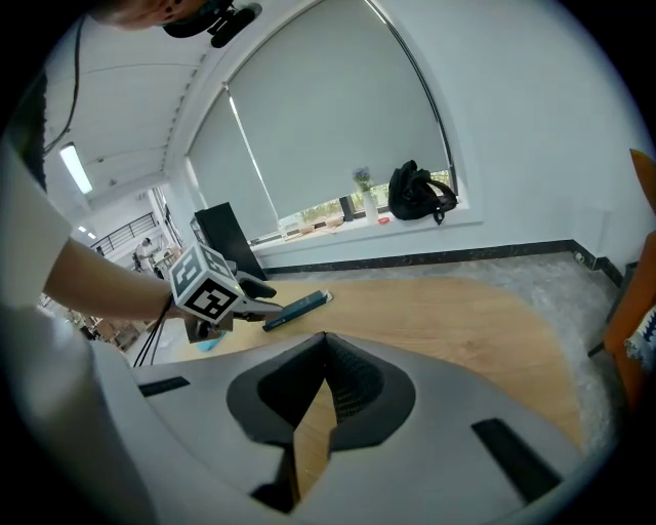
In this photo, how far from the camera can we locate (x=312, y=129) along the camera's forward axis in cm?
106.5

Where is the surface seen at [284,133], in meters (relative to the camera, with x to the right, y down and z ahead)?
(-0.399, -1.161, 1.171)

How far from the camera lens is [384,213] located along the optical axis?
3.931 ft

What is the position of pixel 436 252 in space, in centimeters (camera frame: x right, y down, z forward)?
(76.0, -4.6, 95.3)

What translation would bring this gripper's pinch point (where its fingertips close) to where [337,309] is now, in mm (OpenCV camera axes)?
(30, 59, 231)

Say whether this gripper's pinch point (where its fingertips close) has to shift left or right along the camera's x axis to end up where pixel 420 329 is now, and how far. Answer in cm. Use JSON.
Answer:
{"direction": "right", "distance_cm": 15.8}

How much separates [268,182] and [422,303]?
5.864 feet

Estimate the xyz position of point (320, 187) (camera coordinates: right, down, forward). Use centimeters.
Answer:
(-6.6, -65.1, 131.9)

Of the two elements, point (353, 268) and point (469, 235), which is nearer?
point (469, 235)

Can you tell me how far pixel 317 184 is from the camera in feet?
4.32

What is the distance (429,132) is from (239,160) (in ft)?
6.48

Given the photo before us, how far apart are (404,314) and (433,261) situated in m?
0.97

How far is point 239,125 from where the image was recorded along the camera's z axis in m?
1.29

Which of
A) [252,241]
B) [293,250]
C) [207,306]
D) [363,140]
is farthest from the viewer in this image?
[252,241]

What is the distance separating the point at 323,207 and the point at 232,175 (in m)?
1.36

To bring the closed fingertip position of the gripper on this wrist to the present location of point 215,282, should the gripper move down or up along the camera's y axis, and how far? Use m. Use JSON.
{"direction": "up", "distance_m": 0.026}

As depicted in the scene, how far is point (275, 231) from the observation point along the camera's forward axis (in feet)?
6.17

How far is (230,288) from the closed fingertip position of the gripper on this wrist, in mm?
131

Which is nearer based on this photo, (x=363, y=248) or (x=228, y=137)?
(x=363, y=248)

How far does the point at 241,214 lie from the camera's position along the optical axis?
203.9cm

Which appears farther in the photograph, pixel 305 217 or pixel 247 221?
pixel 247 221

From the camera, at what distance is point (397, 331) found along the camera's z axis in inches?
9.14

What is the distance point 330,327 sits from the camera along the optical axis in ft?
0.97

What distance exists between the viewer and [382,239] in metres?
1.10

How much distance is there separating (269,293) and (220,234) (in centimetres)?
146.3

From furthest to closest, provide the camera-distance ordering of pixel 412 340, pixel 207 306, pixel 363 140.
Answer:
pixel 363 140, pixel 412 340, pixel 207 306

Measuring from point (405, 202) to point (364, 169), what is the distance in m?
0.37
